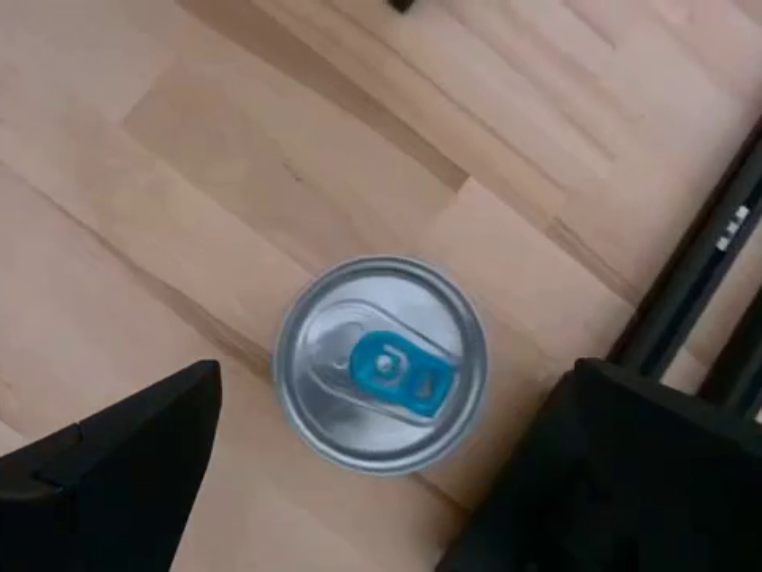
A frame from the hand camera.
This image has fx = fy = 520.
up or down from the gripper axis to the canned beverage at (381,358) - down
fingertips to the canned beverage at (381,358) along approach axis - 0.132 meters
